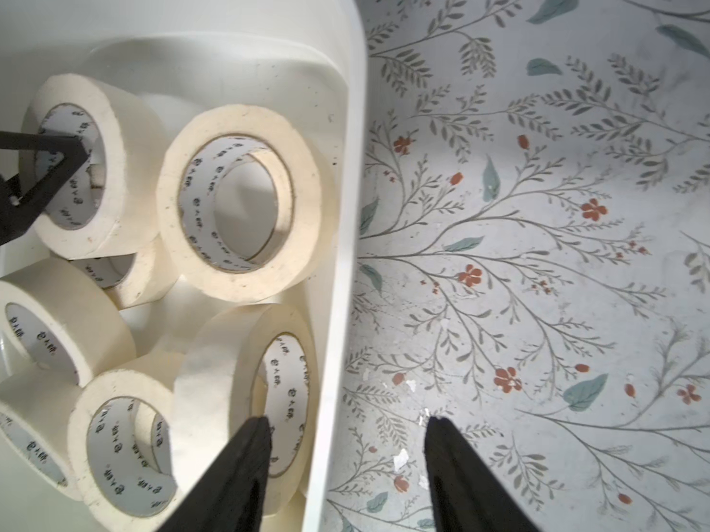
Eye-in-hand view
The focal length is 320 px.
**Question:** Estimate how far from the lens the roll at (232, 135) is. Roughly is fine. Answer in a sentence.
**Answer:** I'd say 0.20 m.

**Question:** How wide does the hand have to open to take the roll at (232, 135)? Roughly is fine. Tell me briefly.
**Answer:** Close to 0.12 m.

